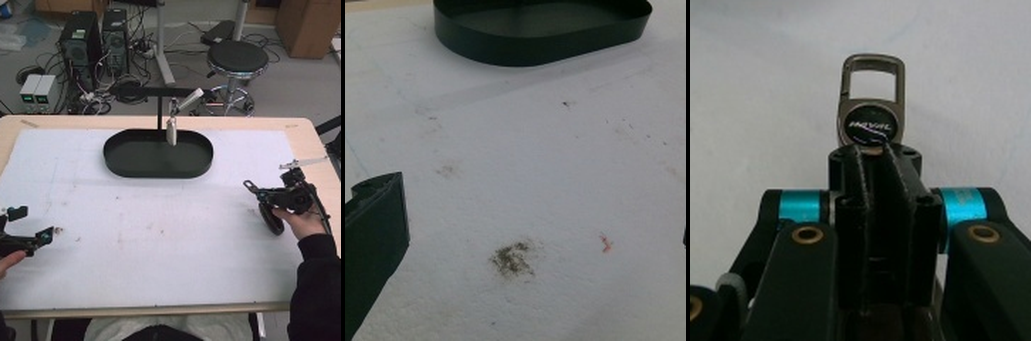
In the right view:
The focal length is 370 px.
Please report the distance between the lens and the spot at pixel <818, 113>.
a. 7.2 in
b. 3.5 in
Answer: a.
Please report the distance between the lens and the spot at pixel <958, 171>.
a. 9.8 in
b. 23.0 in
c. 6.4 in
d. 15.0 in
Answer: c.
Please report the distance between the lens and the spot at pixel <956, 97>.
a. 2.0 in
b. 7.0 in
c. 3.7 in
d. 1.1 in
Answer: b.
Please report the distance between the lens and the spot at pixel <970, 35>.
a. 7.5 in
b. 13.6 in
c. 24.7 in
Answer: a.
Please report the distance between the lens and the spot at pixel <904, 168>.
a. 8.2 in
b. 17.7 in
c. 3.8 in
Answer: c.
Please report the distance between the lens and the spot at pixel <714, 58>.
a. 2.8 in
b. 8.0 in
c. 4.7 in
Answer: b.
